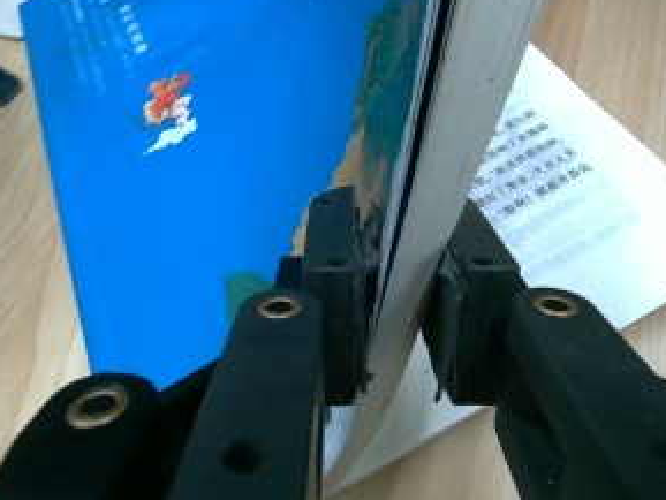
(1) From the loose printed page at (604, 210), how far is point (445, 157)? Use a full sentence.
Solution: Between the loose printed page at (604, 210) and point (445, 157), the distance is 0.115 m.
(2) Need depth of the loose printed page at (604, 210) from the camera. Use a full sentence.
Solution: The loose printed page at (604, 210) has a depth from the camera of 0.161 m.
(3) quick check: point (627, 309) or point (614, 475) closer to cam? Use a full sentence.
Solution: For point (627, 309) versus point (614, 475), closer to the camera is point (614, 475).
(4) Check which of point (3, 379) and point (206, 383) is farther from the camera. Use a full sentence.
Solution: Checking point (3, 379) against point (206, 383), the farther from the camera turns out to be point (3, 379).
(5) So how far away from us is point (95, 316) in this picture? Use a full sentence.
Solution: Point (95, 316) sits 0.175 m from the camera.
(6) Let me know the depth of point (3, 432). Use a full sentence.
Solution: The estimated depth of point (3, 432) from the camera is 0.165 m.
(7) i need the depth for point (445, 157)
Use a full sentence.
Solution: Looking through the camera, point (445, 157) is about 0.073 m away.
